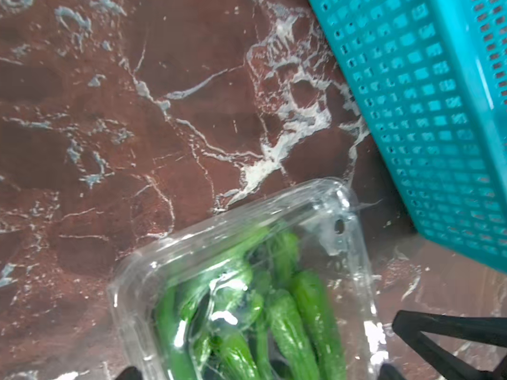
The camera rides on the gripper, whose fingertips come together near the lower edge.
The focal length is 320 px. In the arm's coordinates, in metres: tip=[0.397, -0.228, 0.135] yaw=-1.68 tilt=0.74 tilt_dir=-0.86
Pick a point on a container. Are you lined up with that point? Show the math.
Container: pixel (171, 263)
Going straight down, the gripper lands at: (164, 302)
Offset right in the picture ≈ 0.007 m
Offset up in the picture ≈ 0.019 m
Picture right, in the arm's axes = (cos(yaw), sin(yaw)) = (cos(-1.68), sin(-1.68)) = (-0.109, -0.994)
Picture up, in the arm's axes = (-sin(yaw), cos(yaw)) = (0.994, -0.109)
Move = offset right × picture right + offset up × picture up = 0.007 × (-0.109, -0.994) + 0.019 × (0.994, -0.109) = (0.018, -0.009) m
Goal = tip + move = (0.397, -0.228) + (0.018, -0.009) = (0.415, -0.237) m
Length of the move = √(0.018² + (-0.009)²) = 0.02012 m
Lined up (within 0.02 m)? 0.02012 ≥ 0.02, so no
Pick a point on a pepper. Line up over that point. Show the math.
Pepper: pixel (285, 322)
Going straight down, the gripper lands at: (164, 302)
Offset right in the picture ≈ 0.064 m
Offset up in the picture ≈ -0.014 m
Picture right, in the arm's axes = (cos(yaw), sin(yaw)) = (cos(-1.68), sin(-1.68)) = (-0.109, -0.994)
Picture up, in the arm's axes = (-sin(yaw), cos(yaw)) = (0.994, -0.109)
Move = offset right × picture right + offset up × picture up = 0.064 × (-0.109, -0.994) + (-0.014) × (0.994, -0.109) = (-0.021, -0.062) m
Goal = tip + move = (0.397, -0.228) + (-0.021, -0.062) = (0.376, -0.290) m
Length of the move = √((-0.021)² + (-0.062)²) = 0.065 m
Lined up before moving (within 0.02 m)? 0.065 ≥ 0.02, so no
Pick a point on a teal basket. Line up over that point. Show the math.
Teal basket: pixel (468, 106)
Going straight down, the gripper lands at: (164, 302)
Offset right in the picture ≈ 0.142 m
Offset up in the picture ≈ 0.103 m
Picture right, in the arm's axes = (cos(yaw), sin(yaw)) = (cos(-1.68), sin(-1.68)) = (-0.109, -0.994)
Picture up, in the arm's axes = (-sin(yaw), cos(yaw)) = (0.994, -0.109)
Move = offset right × picture right + offset up × picture up = 0.142 × (-0.109, -0.994) + 0.103 × (0.994, -0.109) = (0.087, -0.152) m
Goal = tip + move = (0.397, -0.228) + (0.087, -0.152) = (0.484, -0.380) m
Length of the move = √(0.087² + (-0.152)²) = 0.175 m
Lined up before moving (within 0.02 m)? 0.175 ≥ 0.02, so no
